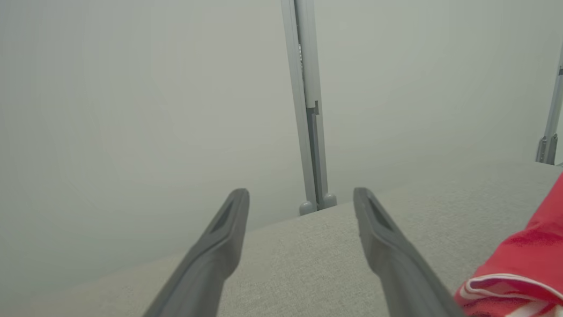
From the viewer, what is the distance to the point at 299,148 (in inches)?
26.53

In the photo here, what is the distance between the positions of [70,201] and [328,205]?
0.591 m

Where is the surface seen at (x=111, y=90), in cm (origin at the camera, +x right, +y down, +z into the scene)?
(-32.0, -12.8, 52.2)

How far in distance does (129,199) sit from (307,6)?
22.47 inches

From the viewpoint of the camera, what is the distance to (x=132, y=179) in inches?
22.65

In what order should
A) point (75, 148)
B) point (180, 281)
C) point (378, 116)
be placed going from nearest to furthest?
point (180, 281) → point (75, 148) → point (378, 116)

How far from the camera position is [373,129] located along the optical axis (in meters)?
0.727

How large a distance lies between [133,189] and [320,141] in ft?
1.446

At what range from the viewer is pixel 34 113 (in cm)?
49.3

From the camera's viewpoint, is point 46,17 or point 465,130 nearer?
point 46,17

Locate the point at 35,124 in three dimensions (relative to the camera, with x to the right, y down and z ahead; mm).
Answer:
(-443, -61, 498)

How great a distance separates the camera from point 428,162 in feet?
2.674

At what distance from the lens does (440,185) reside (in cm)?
43.3

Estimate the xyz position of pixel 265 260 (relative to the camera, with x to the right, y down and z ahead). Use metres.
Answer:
(-0.018, 0.121, 0.315)

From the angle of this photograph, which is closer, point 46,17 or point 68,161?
point 46,17

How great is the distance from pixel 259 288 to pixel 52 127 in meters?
0.500

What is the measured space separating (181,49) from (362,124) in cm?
46.8

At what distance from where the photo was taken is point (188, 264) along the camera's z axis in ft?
0.230

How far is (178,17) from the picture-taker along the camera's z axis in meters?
0.522

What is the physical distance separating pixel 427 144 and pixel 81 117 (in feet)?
2.864

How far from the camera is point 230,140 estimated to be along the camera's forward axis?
617 mm

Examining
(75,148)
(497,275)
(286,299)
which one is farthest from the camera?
(75,148)

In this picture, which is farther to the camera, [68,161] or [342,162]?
[342,162]
